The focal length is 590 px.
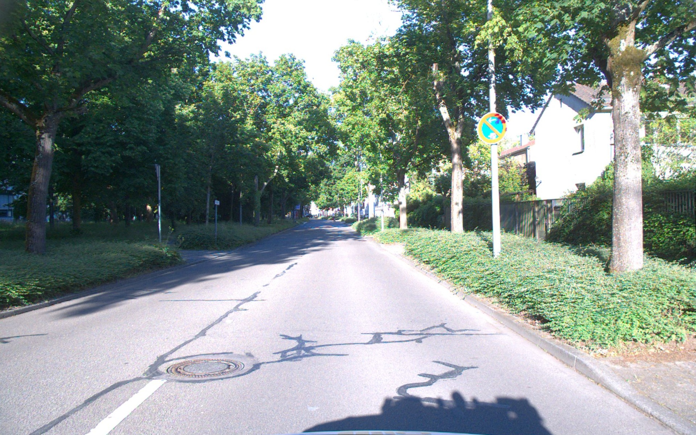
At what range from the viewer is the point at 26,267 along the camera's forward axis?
38.6ft

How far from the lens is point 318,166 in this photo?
77.9 meters

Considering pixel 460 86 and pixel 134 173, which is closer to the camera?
pixel 460 86

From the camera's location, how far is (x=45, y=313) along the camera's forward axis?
10.5 metres

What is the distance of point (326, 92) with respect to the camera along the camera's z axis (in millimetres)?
52619

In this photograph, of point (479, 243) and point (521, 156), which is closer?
point (479, 243)

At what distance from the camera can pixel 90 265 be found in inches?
549

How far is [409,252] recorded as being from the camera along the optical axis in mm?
20412

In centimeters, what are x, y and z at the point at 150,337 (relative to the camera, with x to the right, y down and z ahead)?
(-262, 152, 756)

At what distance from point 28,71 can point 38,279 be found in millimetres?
4700

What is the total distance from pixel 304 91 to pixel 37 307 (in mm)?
40741

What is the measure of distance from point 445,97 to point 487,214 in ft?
37.9

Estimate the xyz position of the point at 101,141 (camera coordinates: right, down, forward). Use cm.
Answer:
(-1252, -345, 2904)

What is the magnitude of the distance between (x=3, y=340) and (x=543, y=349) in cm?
706

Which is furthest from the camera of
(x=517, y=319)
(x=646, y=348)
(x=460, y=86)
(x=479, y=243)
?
(x=460, y=86)

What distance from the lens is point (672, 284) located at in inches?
257

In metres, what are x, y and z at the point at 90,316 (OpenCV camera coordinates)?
(-4.39, 1.62, 9.74)

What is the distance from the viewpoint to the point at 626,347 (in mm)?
6140

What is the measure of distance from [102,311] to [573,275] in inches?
305

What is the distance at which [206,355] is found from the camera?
630 centimetres

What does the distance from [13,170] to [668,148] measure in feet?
117

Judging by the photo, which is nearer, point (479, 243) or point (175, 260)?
point (479, 243)

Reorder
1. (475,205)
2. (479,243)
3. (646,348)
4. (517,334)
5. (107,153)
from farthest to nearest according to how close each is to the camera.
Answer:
(475,205) → (107,153) → (479,243) → (517,334) → (646,348)
